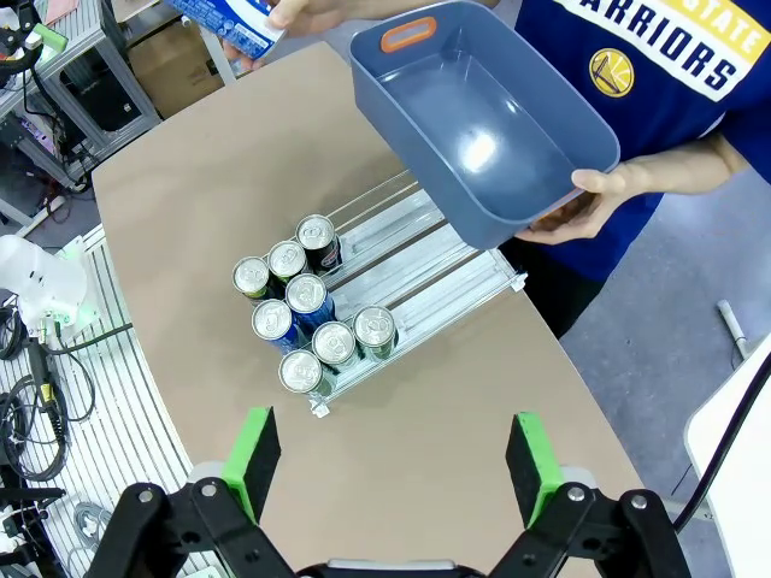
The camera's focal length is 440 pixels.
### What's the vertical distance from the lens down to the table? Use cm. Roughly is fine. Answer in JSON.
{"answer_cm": 65}

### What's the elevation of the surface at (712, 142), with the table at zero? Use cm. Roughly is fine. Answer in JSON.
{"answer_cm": 28}

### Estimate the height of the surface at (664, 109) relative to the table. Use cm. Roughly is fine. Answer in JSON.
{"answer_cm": 30}

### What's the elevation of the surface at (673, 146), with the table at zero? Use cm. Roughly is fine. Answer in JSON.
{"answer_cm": 26}

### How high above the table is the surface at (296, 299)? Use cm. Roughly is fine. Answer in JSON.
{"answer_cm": 14}

